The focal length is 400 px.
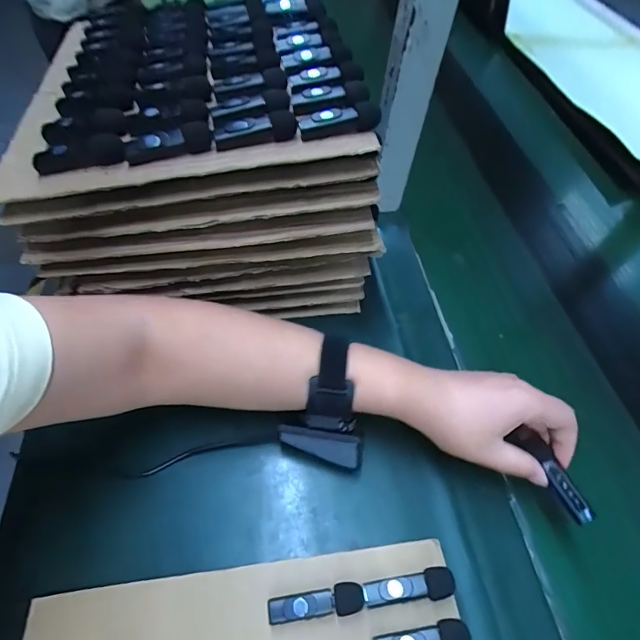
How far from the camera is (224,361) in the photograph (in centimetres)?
28.7

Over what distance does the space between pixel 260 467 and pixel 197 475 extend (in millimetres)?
54

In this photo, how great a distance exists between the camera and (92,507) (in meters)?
0.32

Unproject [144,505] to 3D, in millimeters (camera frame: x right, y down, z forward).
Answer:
(-143, 152, 331)

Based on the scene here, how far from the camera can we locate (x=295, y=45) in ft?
1.25

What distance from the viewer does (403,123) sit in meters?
0.42

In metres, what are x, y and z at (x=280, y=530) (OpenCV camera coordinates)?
(-0.032, 0.167, 0.321)

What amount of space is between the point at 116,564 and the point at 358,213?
33.3 centimetres

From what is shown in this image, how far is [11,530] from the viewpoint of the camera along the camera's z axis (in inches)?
11.97

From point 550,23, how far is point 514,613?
1098mm

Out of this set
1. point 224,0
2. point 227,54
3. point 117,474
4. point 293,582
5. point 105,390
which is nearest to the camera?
point 105,390

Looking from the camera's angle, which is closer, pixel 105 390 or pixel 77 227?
pixel 105 390

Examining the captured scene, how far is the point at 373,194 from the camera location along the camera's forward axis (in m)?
0.34

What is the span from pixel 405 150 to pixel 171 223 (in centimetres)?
27.3

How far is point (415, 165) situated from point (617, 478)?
0.42 metres

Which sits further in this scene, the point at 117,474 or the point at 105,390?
the point at 117,474

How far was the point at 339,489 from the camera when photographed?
0.34 metres

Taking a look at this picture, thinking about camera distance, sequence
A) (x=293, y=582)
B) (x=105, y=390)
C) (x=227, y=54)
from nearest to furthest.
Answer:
(x=105, y=390) < (x=293, y=582) < (x=227, y=54)

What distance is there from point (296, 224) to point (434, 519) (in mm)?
268

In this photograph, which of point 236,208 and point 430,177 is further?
point 430,177

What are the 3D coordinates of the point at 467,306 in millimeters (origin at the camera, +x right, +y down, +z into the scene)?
(189, -17, 520)

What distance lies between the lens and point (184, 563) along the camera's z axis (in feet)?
1.00

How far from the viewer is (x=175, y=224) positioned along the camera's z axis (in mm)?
332
